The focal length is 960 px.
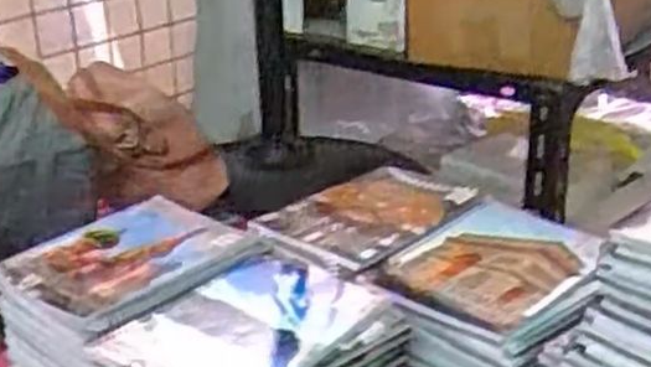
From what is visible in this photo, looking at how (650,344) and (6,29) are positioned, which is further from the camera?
(6,29)

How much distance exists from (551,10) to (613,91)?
0.840m

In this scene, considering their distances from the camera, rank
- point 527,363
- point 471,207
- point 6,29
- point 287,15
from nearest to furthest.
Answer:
point 527,363 < point 471,207 < point 6,29 < point 287,15

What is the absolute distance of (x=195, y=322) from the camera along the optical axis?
76.1 centimetres

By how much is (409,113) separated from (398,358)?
975mm

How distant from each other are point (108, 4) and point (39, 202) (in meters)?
0.353

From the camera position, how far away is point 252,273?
832 millimetres

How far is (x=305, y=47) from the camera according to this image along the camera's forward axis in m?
1.392

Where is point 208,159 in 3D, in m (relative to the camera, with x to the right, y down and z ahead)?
(-0.134, -0.028, 1.100)

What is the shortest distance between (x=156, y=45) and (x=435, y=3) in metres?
0.421

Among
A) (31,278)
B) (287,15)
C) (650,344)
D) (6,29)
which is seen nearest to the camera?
(650,344)

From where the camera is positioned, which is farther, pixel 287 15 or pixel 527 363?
pixel 287 15

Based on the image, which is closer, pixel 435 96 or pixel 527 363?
pixel 527 363

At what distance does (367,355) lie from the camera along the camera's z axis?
0.759 metres

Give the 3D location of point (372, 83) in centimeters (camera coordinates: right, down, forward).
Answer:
(8.4, -17.8, 169.7)

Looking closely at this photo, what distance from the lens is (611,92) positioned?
183.2cm

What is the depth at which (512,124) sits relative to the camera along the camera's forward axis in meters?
1.577

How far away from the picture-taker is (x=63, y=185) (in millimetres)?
1061

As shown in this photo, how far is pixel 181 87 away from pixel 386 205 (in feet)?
1.883

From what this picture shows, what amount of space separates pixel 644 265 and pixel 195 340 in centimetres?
33.7

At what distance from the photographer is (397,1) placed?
126.4 cm

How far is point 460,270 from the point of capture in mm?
821

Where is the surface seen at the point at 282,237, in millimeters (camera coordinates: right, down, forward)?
(-40, 50, 892)
